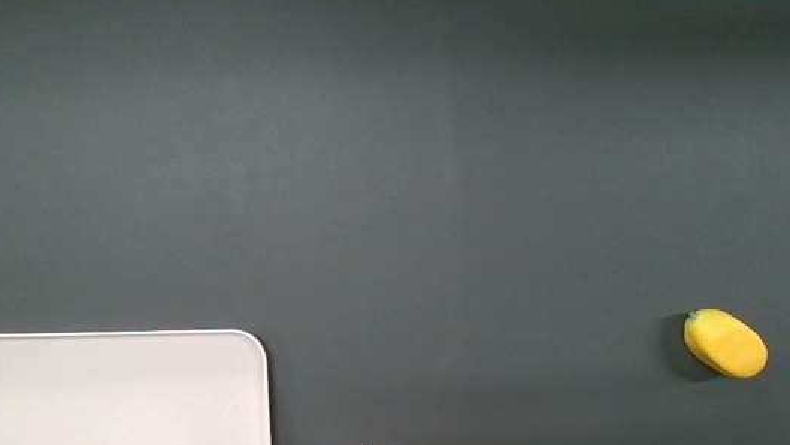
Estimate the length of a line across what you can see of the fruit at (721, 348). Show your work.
True span ≈ 5.1 cm
Edges: (711, 365), (739, 319)
Span in the image = √((739 − 711)² + (365 − 319)²) = 54 px
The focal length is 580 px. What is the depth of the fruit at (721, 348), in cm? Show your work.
Distance = focal length × true span ÷ span in the image = 580 × 5.1 ÷ 54 = 54.8 cm
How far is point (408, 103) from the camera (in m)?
0.564
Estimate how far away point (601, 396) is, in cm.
59.1
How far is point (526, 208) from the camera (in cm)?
57.3
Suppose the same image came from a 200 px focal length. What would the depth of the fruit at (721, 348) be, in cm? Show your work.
Distance = focal length × true span ÷ span in the image = 200 × 5.1 ÷ 54 = 18.9 cm
